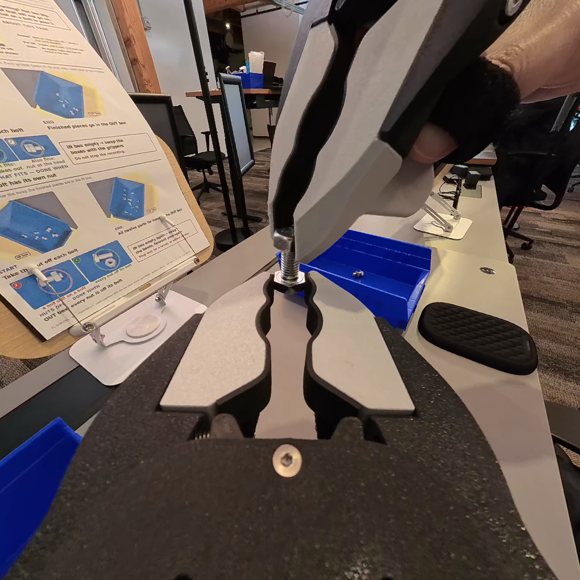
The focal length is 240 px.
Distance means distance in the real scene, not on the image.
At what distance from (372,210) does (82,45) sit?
0.544 metres

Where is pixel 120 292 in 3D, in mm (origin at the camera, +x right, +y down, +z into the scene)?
(-251, 4, 360)

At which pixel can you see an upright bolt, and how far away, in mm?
(285, 255), 118 mm

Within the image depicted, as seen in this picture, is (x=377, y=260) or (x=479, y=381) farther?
(x=377, y=260)

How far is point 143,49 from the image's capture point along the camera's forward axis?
2.183 metres

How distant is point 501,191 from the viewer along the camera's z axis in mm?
1692

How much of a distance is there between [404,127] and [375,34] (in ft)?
0.115

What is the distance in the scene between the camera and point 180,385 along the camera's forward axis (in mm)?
68

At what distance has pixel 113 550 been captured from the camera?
0.126 ft

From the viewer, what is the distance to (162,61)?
3934 mm

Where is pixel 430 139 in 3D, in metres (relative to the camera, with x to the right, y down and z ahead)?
(0.049, -0.052, 0.084)

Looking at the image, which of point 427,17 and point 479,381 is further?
point 479,381

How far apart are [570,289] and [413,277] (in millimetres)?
1976

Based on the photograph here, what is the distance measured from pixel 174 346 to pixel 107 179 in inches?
15.63

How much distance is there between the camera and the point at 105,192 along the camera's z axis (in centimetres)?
35.2

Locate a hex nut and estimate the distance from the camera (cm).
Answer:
(288, 278), 12.6 cm

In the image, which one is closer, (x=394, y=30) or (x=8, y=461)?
(x=394, y=30)

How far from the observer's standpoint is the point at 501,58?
77mm

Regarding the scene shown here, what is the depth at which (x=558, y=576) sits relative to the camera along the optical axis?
235 millimetres
